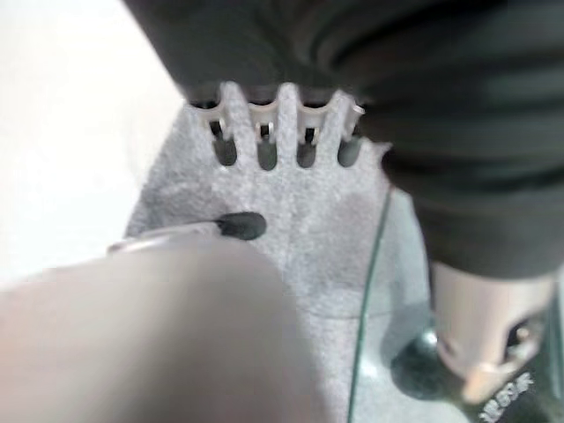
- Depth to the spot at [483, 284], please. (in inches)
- It's 3.9 in away.
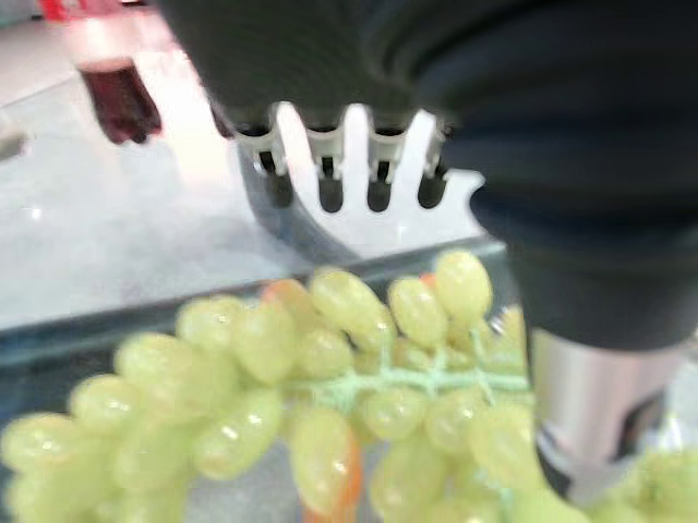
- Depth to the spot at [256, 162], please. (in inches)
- It's 4.9 in away.
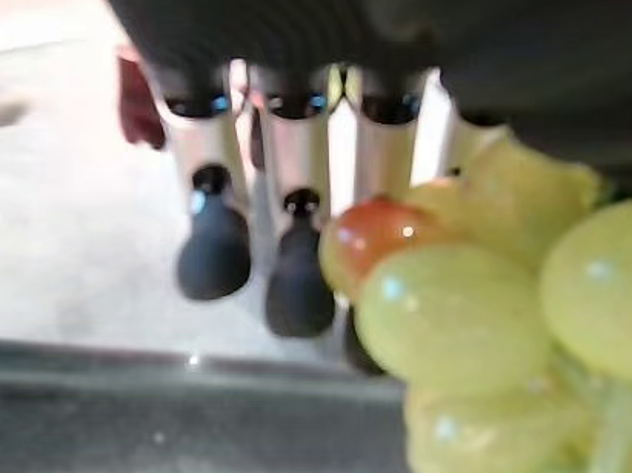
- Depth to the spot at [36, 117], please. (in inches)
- It's 16.1 in away.
